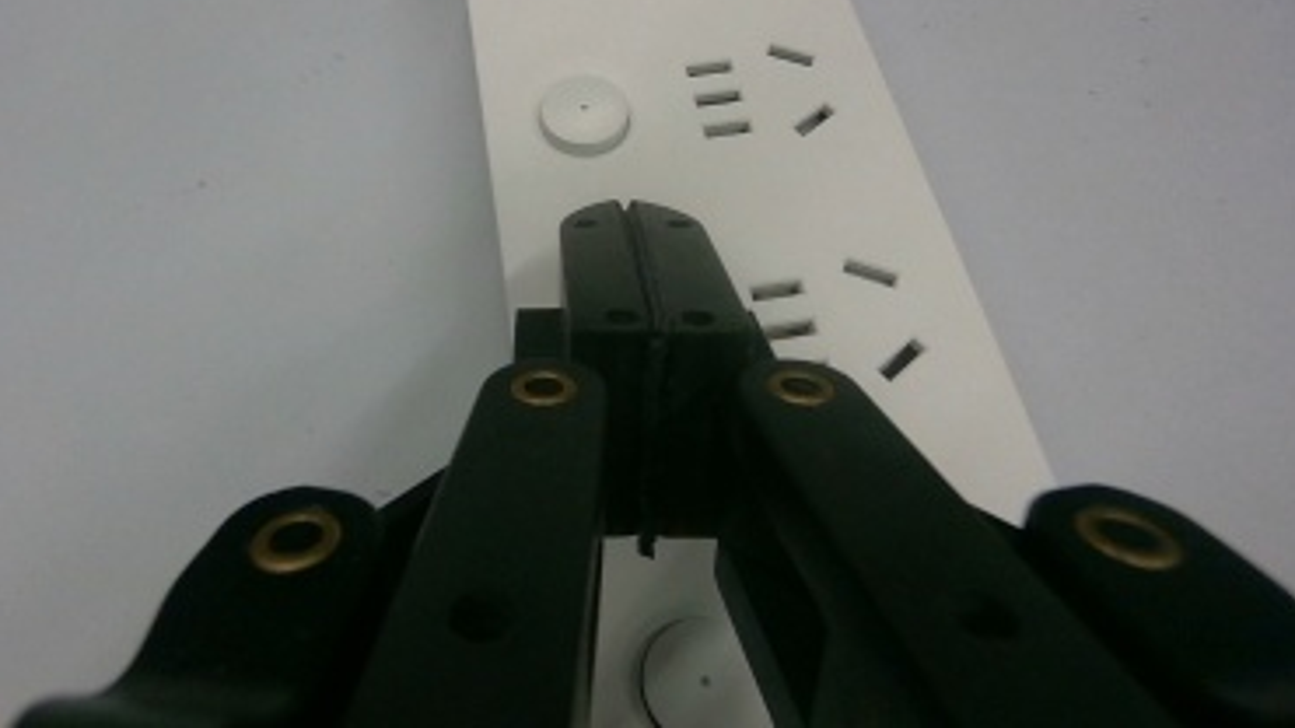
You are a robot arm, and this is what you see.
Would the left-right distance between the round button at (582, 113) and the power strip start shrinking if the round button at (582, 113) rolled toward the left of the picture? no
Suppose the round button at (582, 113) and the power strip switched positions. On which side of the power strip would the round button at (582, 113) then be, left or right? right
